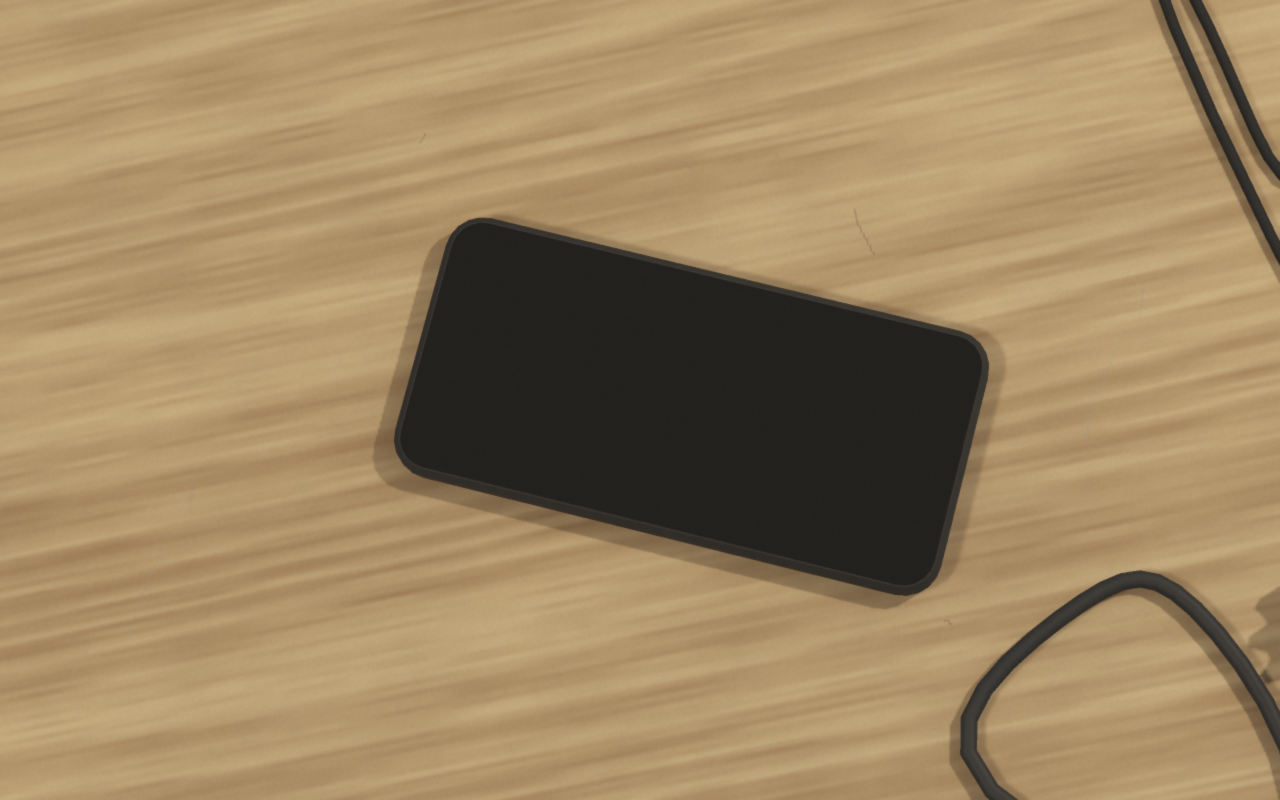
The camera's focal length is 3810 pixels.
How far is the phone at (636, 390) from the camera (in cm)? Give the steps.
Real size ≈ 15.6 cm
Edge pixels: (421, 337), (964, 472)
Apparent size = √((964 - 421)² + (472 - 337)²) = 560 px
Distance from the camera = focal length · real size / apparent size = 3810 · 15.6 / 560 = 106.1 cm
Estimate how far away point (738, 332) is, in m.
1.063
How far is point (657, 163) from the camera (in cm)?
108.3
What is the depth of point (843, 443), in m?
1.055
